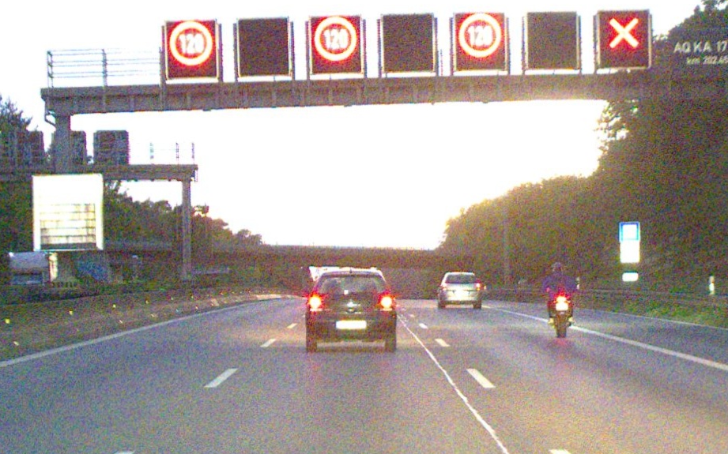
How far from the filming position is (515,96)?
7194 cm

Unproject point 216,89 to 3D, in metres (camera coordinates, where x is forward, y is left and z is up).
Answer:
(71.99, 3.91, 3.62)

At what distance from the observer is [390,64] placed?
71257 millimetres

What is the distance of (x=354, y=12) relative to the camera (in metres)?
71.7

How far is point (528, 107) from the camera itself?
71.5 meters

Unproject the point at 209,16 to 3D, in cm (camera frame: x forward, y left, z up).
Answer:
(7144, 406, 552)

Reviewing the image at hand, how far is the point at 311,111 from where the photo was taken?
235 ft

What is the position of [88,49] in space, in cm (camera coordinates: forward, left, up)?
(7178, 730, 467)

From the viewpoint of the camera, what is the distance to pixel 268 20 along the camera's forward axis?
7136 centimetres

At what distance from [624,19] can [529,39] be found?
8.43 feet

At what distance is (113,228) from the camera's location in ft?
234

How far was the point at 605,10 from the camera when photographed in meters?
71.2

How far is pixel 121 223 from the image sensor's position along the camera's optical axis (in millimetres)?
71364

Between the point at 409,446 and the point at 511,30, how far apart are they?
4960 centimetres
